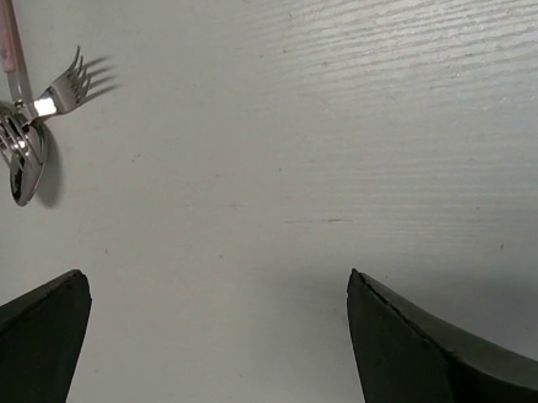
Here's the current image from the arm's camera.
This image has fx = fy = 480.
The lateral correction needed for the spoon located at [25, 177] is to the left.
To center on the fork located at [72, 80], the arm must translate left.
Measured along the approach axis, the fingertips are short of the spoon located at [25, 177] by 16.0 centimeters.
